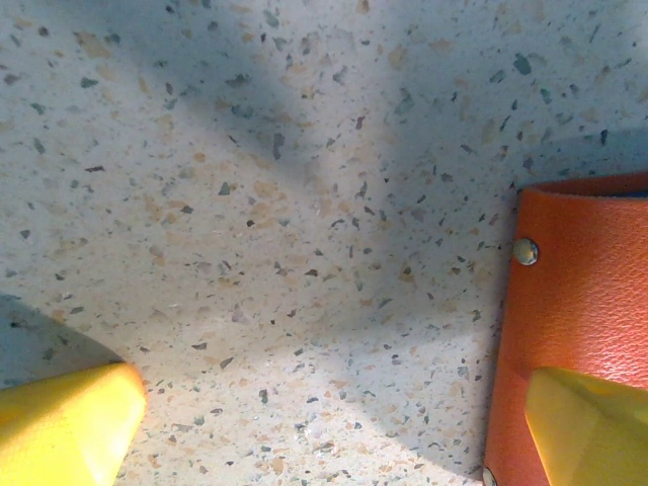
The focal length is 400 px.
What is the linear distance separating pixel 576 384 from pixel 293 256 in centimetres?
6.5

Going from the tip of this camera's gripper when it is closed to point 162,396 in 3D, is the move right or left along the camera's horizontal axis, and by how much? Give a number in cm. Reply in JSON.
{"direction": "left", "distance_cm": 4.0}

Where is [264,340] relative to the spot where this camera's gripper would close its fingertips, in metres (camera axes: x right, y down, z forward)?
(-0.015, -0.011, 0.001)

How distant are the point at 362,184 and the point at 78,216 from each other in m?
0.057

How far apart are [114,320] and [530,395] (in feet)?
0.316

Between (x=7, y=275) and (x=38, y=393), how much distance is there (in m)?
0.024

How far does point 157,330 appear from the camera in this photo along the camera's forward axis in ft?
0.287

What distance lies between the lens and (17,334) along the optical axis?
82 millimetres

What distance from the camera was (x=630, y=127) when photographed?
3.69 inches

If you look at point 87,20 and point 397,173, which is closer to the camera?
point 87,20

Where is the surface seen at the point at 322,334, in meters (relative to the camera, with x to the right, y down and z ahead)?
(0.000, 0.023, 0.097)

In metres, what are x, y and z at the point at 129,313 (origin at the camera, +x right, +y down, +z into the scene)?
(-0.042, 0.015, 0.085)

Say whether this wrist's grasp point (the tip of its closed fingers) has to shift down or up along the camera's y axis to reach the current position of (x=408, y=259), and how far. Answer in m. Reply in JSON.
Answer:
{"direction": "up", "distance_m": 0.030}

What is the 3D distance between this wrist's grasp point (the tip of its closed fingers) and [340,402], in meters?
0.016

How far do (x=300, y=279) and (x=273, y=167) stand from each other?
0.086ft

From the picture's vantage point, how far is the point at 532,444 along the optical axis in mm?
102

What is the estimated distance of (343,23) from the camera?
7.3 centimetres

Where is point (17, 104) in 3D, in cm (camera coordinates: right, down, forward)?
(-5.3, -2.4, 6.8)

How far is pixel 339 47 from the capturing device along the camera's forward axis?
0.075 metres

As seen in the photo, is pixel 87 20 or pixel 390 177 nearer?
pixel 87 20

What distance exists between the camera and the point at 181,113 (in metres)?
0.073

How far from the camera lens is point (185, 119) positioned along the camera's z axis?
74 millimetres

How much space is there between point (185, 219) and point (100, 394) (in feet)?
0.127

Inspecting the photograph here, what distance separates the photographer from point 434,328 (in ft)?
0.338
